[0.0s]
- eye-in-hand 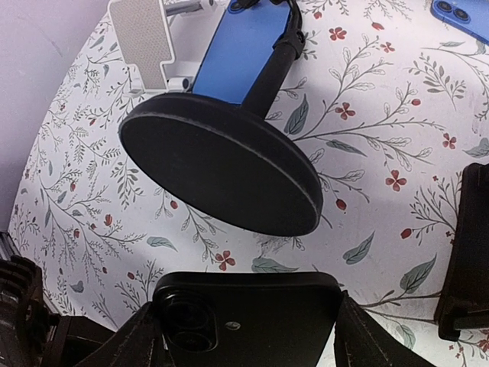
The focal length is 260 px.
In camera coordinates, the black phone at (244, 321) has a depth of nine centimetres.
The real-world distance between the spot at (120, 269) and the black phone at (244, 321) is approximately seventeen centimetres.
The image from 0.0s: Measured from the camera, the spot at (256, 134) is nine centimetres away.
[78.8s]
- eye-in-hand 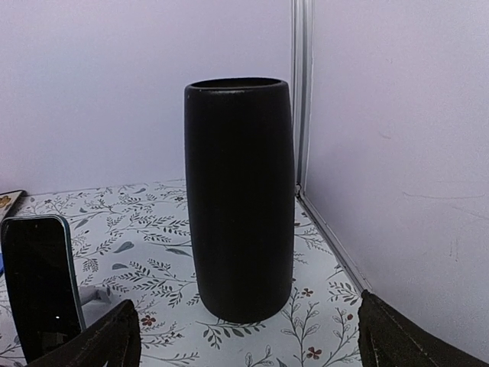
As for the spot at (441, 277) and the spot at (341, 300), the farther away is the spot at (341, 300).
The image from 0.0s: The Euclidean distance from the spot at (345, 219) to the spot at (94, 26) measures fifty-five centimetres.
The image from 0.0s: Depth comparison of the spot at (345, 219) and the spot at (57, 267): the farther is the spot at (57, 267).
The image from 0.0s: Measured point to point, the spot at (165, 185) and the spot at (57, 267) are twenty-one centimetres apart.
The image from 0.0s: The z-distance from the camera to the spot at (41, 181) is twenty-nine centimetres.
